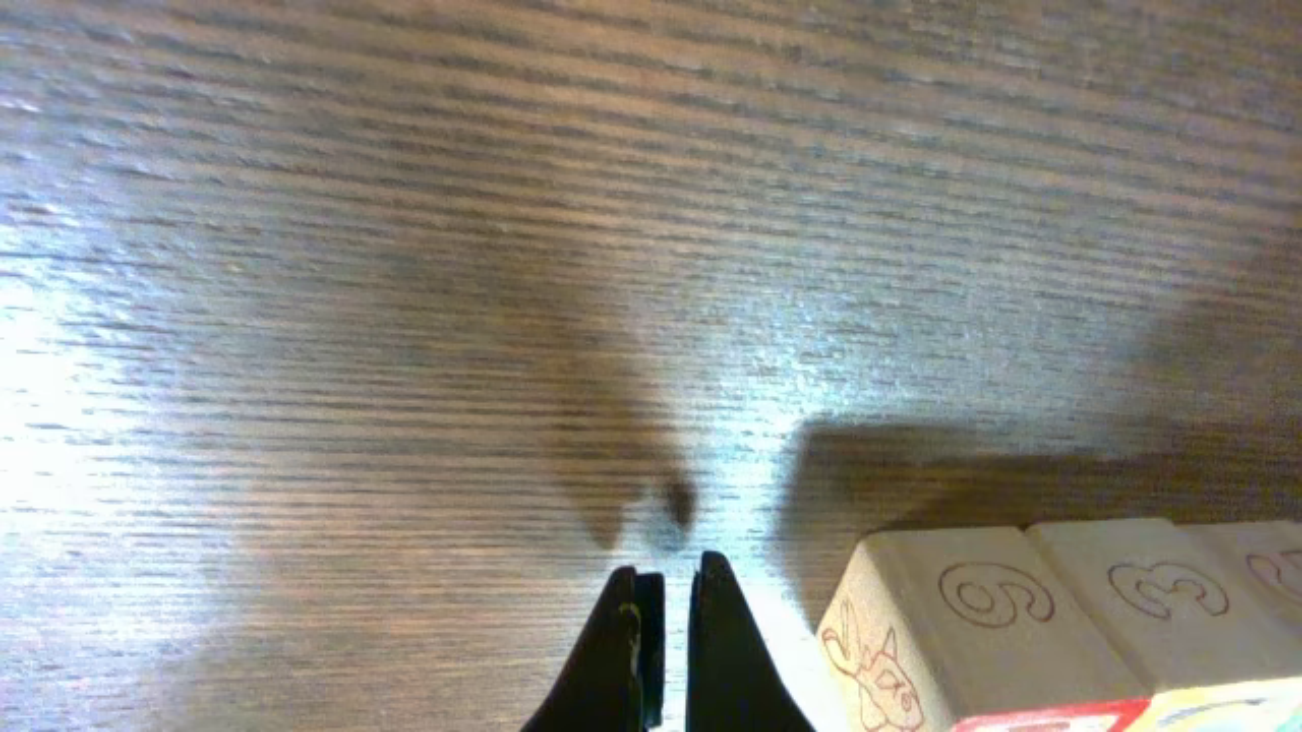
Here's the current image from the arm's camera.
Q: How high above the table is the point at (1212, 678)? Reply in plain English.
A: Its height is 31 mm.
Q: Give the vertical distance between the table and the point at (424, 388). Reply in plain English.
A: It's 0 mm up.
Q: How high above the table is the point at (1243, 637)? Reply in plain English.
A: Its height is 26 mm.
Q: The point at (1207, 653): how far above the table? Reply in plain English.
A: It's 28 mm up.
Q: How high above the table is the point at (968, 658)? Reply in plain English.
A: It's 26 mm up.
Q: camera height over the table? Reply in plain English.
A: The camera is at 66 mm.
